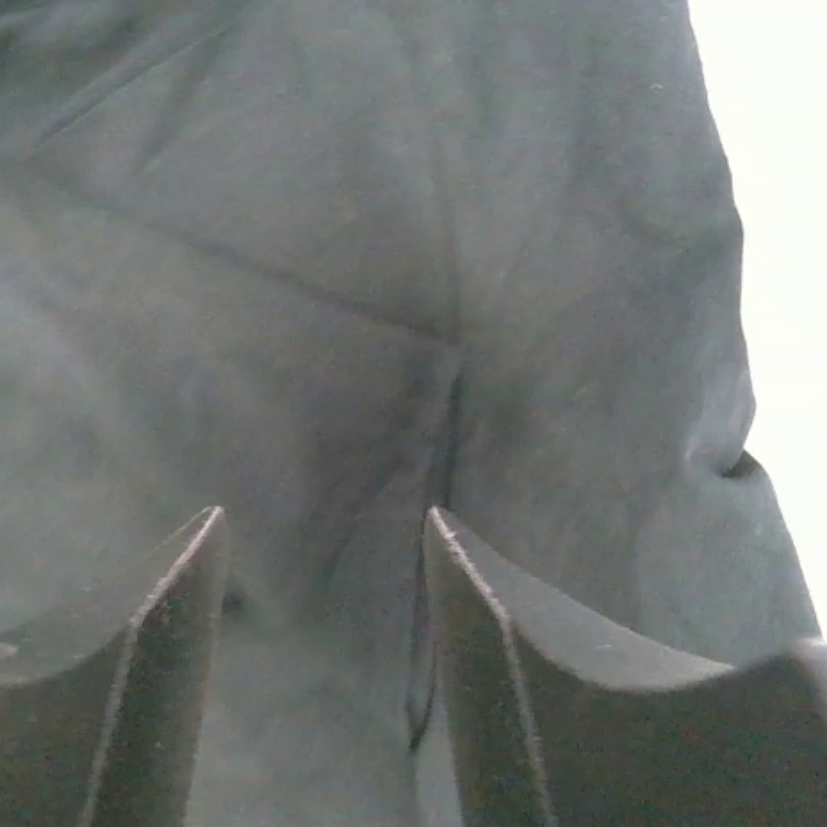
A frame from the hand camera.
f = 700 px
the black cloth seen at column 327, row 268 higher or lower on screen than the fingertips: higher
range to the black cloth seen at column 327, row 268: 20.5cm
